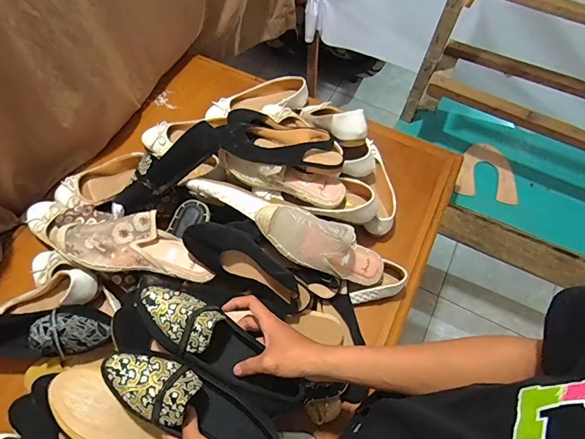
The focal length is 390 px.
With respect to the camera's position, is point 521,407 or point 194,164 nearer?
point 521,407

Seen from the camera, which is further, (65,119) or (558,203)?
(558,203)

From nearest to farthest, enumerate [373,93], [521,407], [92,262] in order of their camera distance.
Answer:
[521,407] → [92,262] → [373,93]

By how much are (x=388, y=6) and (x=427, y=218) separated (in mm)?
588

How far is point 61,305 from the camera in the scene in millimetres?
639

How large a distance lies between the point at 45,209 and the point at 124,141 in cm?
25.3

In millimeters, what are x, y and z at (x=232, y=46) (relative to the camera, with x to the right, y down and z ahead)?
(-176, -500, 1143)

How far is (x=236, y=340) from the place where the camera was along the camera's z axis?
1.820 feet

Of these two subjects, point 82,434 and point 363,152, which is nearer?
point 82,434

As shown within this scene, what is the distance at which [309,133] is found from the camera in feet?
2.462

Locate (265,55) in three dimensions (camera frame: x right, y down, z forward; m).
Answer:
(-0.134, -0.801, 1.939)

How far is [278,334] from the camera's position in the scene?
0.514 m

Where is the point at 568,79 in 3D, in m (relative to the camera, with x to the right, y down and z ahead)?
(0.636, -0.323, 0.941)

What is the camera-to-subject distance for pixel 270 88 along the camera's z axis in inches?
36.91

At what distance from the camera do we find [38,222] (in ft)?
2.454

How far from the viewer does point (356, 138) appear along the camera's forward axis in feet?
2.535

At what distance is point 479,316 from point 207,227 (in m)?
1.213

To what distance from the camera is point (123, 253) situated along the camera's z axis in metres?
0.632

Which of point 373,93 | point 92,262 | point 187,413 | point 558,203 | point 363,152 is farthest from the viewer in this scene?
point 373,93

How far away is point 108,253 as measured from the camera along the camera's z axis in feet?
2.068

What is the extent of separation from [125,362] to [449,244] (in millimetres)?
1332

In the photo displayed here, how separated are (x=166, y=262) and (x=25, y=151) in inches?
15.32

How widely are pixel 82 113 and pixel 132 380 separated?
0.544 meters
